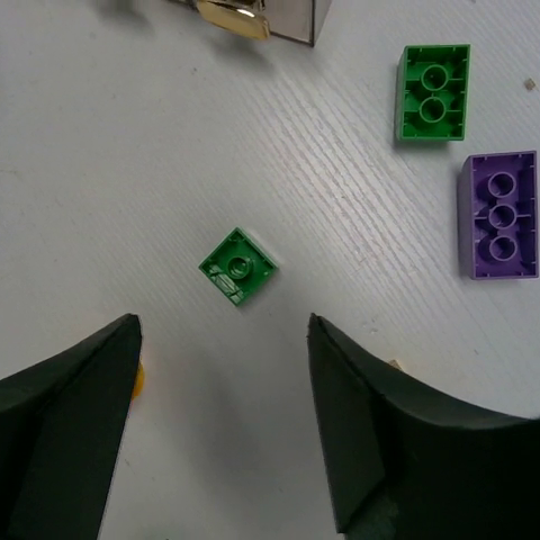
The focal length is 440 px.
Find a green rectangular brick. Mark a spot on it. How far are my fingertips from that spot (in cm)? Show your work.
Where the fingertips would meet: at (223, 325), depth ≈ 14.9 cm
Green rectangular brick: at (432, 93), depth ≈ 22.5 cm
Ahead = object depth − fingertip depth = 22.5 − 14.9 = 7.6 cm
Right of the fingertips ≈ 10.4 cm
Down from the fingertips ≈ -11.1 cm
Distance = √(ahead² + right² + down²) = √(7.6² + 10.4² + (-11.1)²) = 17.0 cm
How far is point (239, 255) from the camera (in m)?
0.24
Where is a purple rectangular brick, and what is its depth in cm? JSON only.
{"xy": [498, 215], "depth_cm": 22.7}
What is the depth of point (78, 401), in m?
0.10
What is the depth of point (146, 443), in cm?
28.3
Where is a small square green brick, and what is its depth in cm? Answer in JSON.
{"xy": [240, 267], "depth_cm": 24.9}
